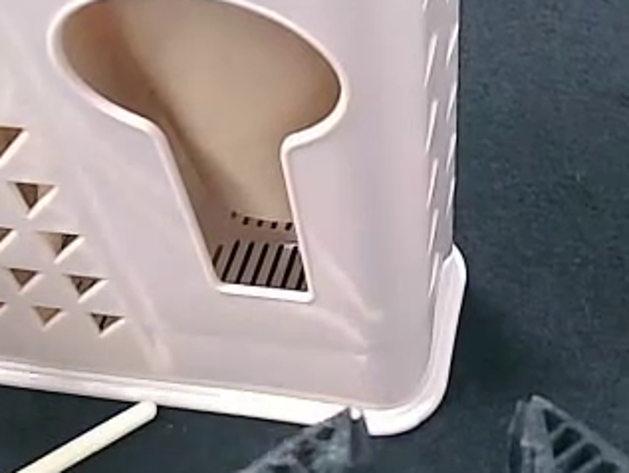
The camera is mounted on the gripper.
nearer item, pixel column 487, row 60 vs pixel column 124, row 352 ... Pixel column 124, row 352
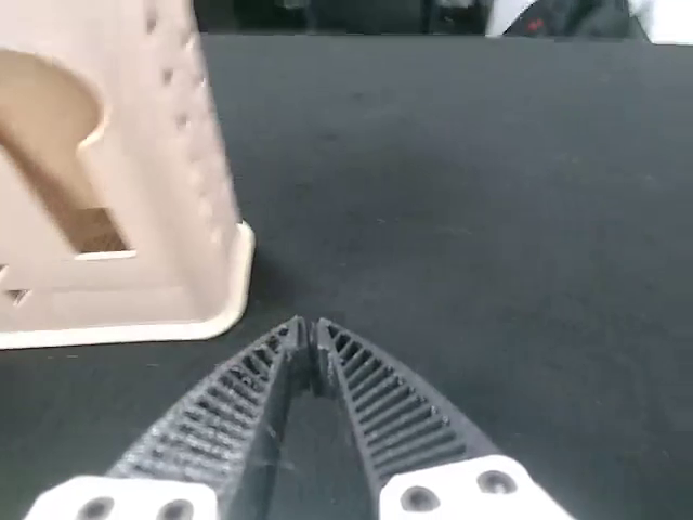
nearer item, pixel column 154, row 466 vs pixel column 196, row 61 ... Pixel column 154, row 466
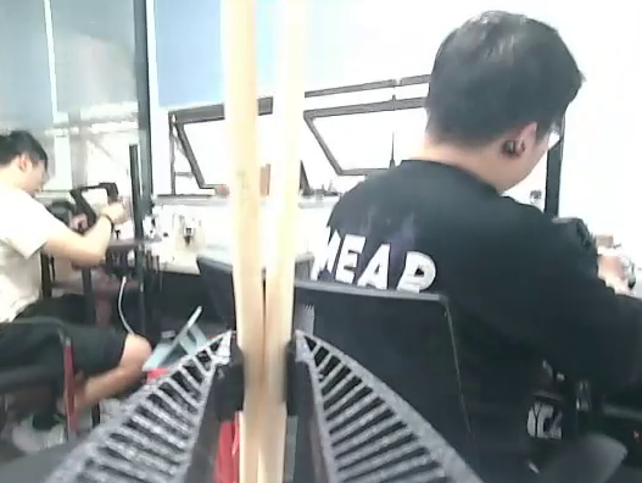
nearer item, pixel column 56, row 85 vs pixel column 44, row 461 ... Pixel column 44, row 461
